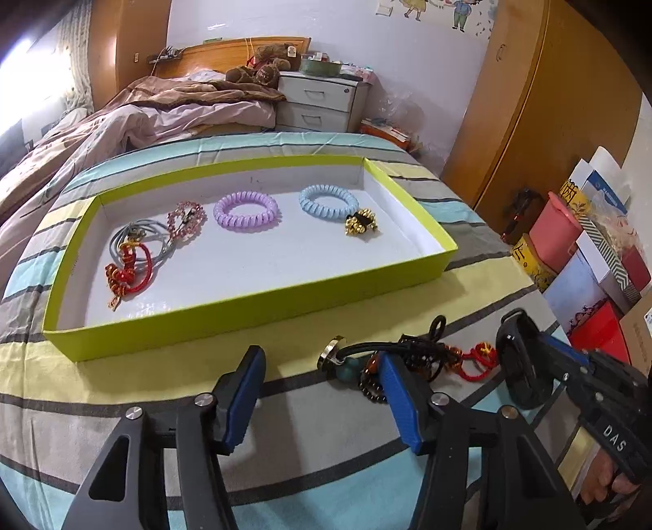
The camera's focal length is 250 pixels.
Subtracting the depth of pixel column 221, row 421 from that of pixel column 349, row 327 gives 3.2 in.
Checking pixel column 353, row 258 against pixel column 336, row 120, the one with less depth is pixel column 353, row 258.
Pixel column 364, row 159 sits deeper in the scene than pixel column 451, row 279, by 2.1 in.
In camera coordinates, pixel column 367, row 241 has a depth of 7.8 in.
